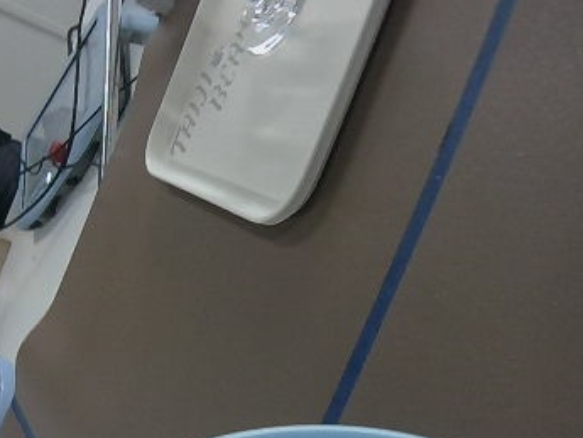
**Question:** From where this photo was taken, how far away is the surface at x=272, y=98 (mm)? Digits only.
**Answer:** 501

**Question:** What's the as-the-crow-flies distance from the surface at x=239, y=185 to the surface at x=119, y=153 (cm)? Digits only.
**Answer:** 20.1

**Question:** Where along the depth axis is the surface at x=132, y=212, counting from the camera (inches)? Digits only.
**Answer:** 22.5

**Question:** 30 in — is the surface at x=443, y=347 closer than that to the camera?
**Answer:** Yep

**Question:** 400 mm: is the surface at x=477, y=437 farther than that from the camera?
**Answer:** Nope

